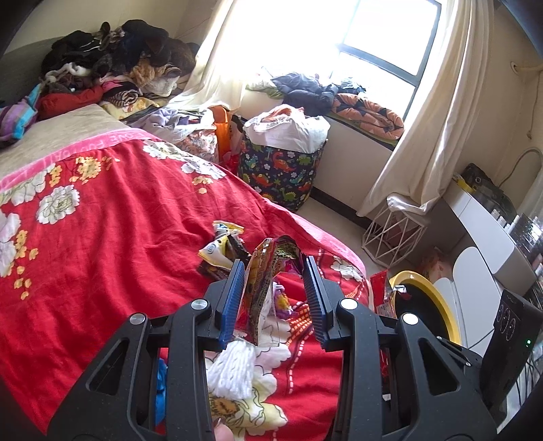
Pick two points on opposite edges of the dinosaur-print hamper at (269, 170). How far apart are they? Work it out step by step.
Actual size: about 49.5 cm
Endpoints: (238, 166), (314, 176)
Size in the image = sqrt((314 - 238)^2 + (176 - 166)^2) = 77 px
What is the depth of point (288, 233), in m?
0.358
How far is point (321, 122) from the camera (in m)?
1.193
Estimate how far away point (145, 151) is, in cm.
44.7
